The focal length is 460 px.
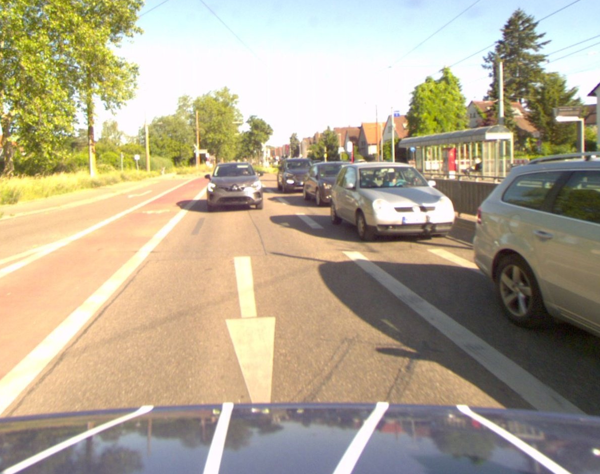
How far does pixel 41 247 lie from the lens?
944cm

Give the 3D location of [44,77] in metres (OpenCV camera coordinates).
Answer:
(-13.62, -8.41, 21.75)

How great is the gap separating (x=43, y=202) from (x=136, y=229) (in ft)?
33.7

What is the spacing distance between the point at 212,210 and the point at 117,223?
118 inches

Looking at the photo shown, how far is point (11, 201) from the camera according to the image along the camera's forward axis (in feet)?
55.5

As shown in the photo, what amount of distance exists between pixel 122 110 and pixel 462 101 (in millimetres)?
46584

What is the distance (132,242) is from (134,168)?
4300 cm

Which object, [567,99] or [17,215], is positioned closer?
[17,215]

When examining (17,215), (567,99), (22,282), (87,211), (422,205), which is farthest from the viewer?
(567,99)

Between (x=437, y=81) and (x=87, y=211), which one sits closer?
(x=87, y=211)

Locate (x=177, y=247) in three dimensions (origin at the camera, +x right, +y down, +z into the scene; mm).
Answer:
(-2515, 209, 9094)

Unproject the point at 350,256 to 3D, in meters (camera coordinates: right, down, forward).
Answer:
(0.82, 0.32, 8.47)

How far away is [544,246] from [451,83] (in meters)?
62.4

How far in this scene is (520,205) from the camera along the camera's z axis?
4.64m

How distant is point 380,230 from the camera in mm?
8164

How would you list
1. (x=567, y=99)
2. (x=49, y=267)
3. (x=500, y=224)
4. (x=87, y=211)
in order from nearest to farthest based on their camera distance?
(x=500, y=224) → (x=49, y=267) → (x=87, y=211) → (x=567, y=99)

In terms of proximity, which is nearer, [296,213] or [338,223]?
[338,223]

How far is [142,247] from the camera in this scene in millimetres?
9119

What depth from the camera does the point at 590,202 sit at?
380cm

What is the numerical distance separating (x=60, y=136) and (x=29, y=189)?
4.00 m

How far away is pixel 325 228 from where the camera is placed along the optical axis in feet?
38.4

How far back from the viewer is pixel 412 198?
8936 mm

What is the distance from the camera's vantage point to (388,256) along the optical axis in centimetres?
836
